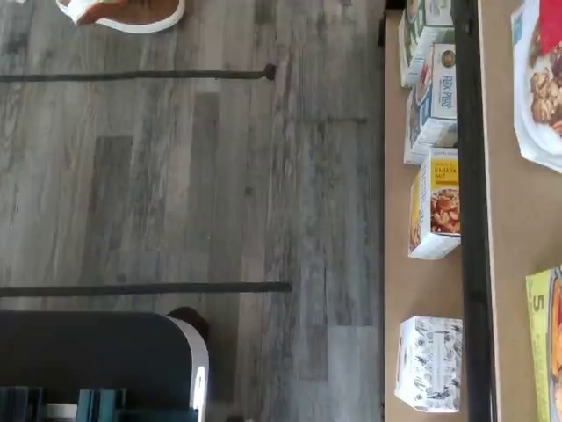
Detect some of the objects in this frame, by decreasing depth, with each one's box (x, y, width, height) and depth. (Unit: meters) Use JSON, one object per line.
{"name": "green and white box", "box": [399, 0, 55, 86], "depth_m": 0.831}
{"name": "yellow and white box", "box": [405, 44, 53, 121], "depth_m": 0.803}
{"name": "yellow and white box", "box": [408, 148, 53, 111], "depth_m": 0.757}
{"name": "white patterned box", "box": [395, 316, 68, 96], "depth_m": 0.727}
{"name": "white food bag", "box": [511, 0, 51, 172], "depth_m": 0.292}

